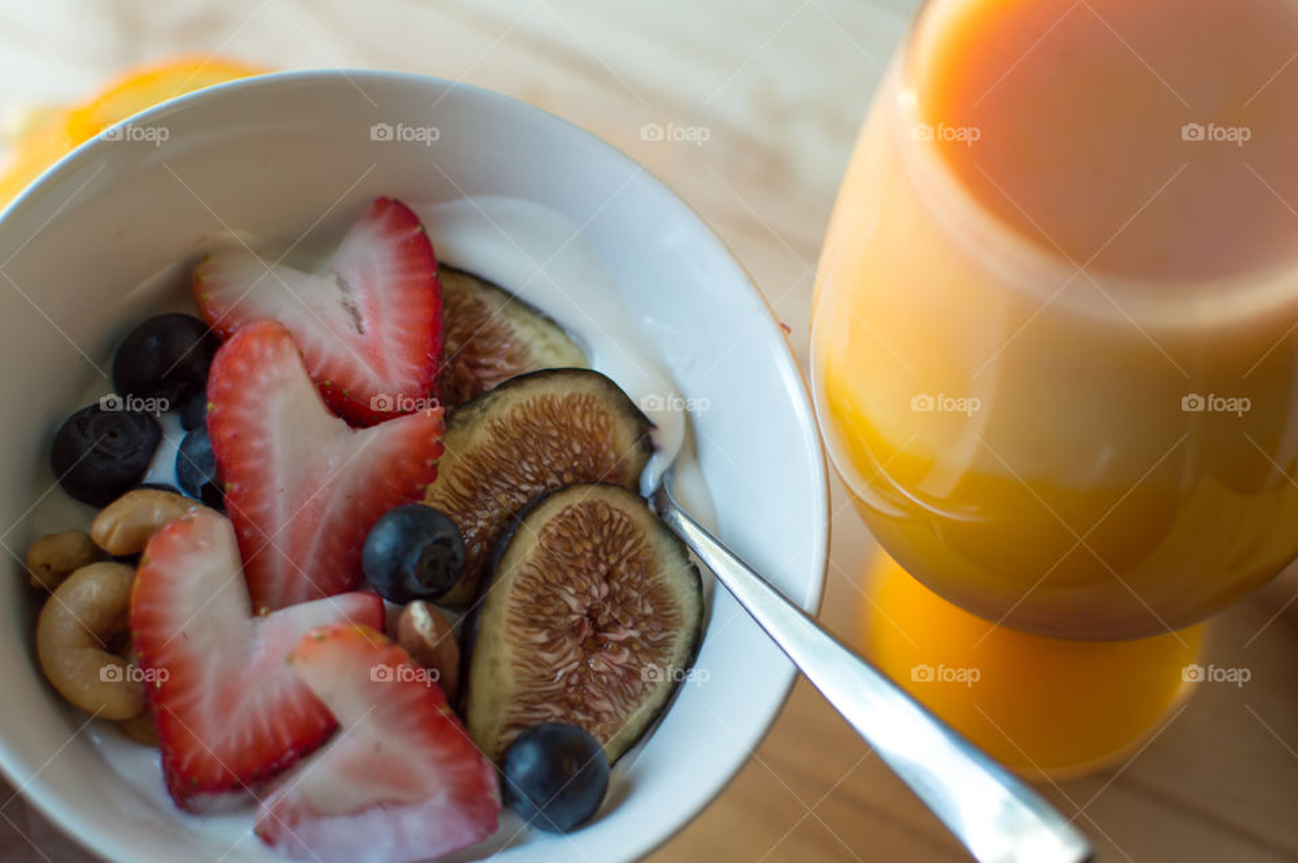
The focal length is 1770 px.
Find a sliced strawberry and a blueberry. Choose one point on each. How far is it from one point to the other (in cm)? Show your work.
Sliced strawberry: at (223, 664), depth ≈ 23.9 cm
Blueberry: at (103, 452), depth ≈ 24.9 cm
Gap in the image plane ≈ 3.4 cm
Depth gap = 24.9 - 23.9 = 1.0 cm
Distance = √(gap in the image plane² + depth gap²) = √(3.4² + 1.0²) = 3.5 cm
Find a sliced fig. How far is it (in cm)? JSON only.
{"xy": [584, 621], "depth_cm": 26.1}
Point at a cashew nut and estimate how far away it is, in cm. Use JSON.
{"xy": [91, 641], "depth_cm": 23.8}
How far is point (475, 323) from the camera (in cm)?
27.4
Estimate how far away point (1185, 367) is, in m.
0.205
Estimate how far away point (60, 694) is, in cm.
23.9
